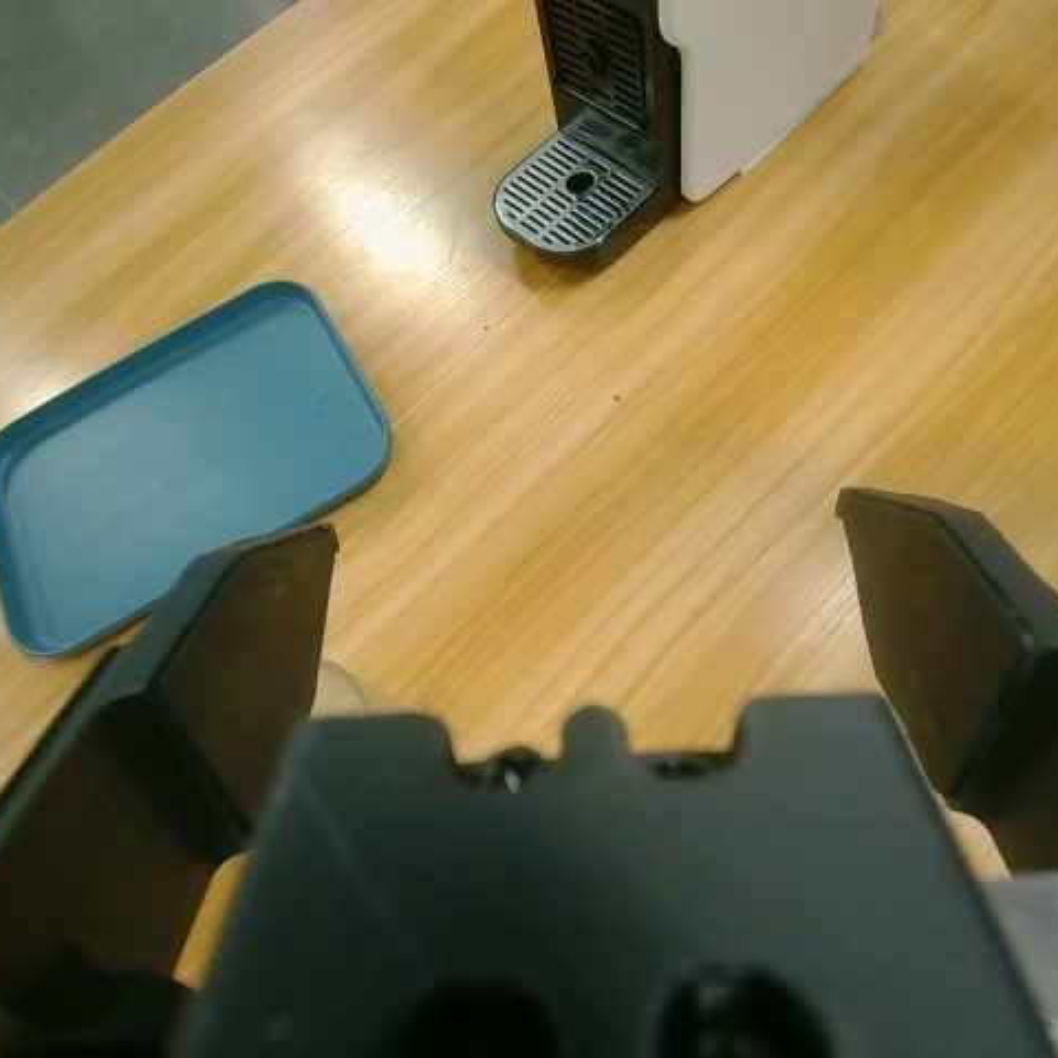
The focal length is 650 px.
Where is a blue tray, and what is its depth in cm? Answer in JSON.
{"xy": [239, 424], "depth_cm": 40.0}
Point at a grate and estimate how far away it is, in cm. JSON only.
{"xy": [567, 197], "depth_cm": 39.1}
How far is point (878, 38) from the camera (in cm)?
44.2
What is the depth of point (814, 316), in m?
0.376
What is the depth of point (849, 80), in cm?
43.2
